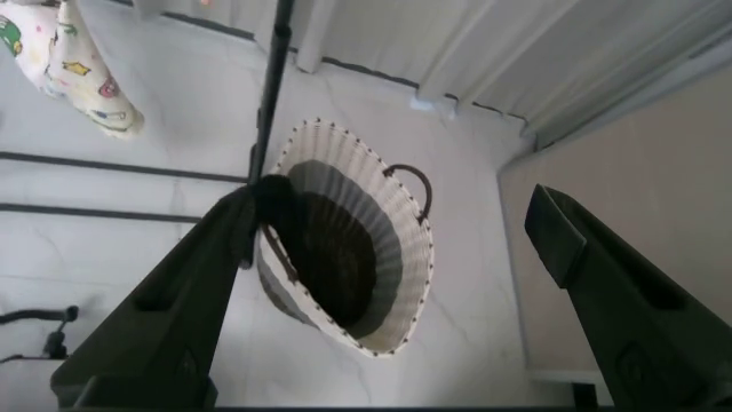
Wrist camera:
Input: Please tell me the depth of the surface at x=177, y=63 as seen from the camera. Use metres. Tell me briefly.
Output: Roughly 1.23 m.
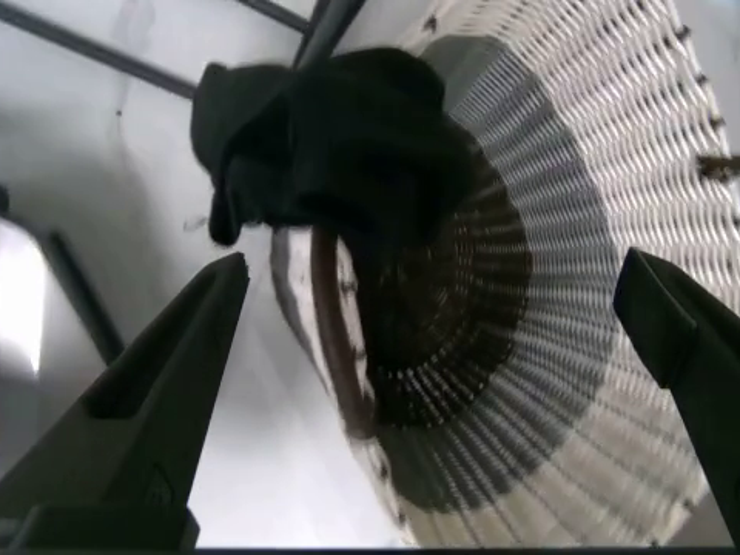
Input: Please tell me the depth of the surface at x=659, y=233 as seen from the camera. Use metres. Tell me briefly.
Output: Roughly 0.43 m.
